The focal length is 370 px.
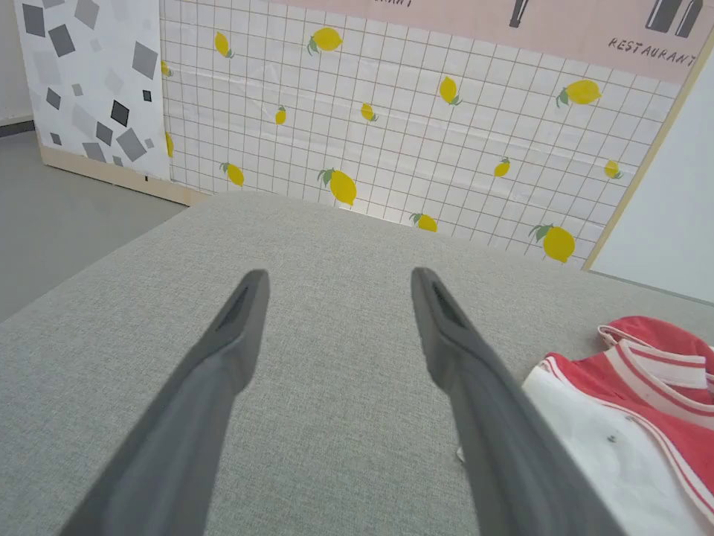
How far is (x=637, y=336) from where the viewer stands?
317mm

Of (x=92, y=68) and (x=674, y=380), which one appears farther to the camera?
(x=92, y=68)

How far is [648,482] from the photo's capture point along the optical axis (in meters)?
0.226

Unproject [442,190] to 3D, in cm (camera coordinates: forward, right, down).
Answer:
(95.4, 22.0, -20.4)

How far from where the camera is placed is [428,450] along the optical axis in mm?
227

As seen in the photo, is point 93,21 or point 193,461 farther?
point 93,21

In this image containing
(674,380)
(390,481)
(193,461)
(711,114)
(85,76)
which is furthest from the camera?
(85,76)

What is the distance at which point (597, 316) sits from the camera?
385 mm

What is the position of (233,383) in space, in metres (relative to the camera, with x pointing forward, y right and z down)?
(0.081, -0.029, 0.027)

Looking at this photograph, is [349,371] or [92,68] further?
[92,68]

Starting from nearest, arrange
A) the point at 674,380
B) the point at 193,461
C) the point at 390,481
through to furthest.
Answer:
the point at 193,461 < the point at 390,481 < the point at 674,380

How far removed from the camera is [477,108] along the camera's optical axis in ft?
2.769

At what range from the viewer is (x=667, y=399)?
26.5cm

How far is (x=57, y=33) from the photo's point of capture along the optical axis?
0.920 m

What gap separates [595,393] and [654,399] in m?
0.040

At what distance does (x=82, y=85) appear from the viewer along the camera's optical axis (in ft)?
3.253

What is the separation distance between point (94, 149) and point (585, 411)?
1418mm

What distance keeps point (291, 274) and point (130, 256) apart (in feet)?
0.545

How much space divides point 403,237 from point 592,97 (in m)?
0.647

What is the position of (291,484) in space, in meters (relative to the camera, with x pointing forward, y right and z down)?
(0.197, -0.036, 0.118)

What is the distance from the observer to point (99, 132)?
106.3 cm

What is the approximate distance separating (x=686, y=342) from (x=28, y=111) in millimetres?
2123

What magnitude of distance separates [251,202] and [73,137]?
1.064 metres
